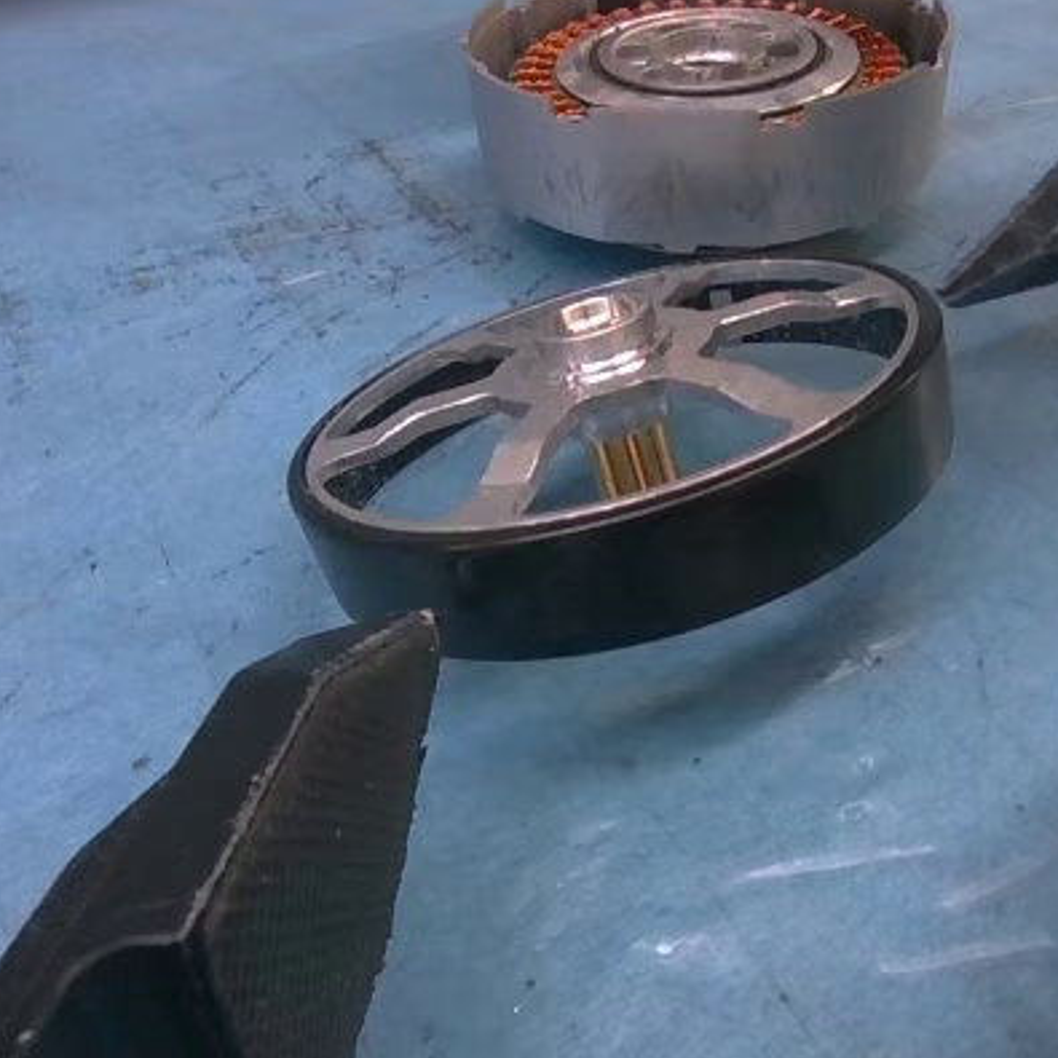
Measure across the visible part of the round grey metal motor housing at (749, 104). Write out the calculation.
Actual span ≈ 8.6 cm
Opposite edges: (474, 113), (943, 98)
Apparent span = √((943 − 474)² + (113 − 98)²) = 469 px
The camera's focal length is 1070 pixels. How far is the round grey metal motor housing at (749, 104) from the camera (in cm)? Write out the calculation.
Distance = focal length × actual span / apparent span = 1070 × 8.6 / 469 = 19.6 cm
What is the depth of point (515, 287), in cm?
20.2
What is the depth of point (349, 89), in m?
0.275
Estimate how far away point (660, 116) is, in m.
0.175
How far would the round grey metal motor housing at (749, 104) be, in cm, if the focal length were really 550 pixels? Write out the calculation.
Distance = focal length × actual span / apparent span = 550 × 8.6 / 469 = 10.1 cm
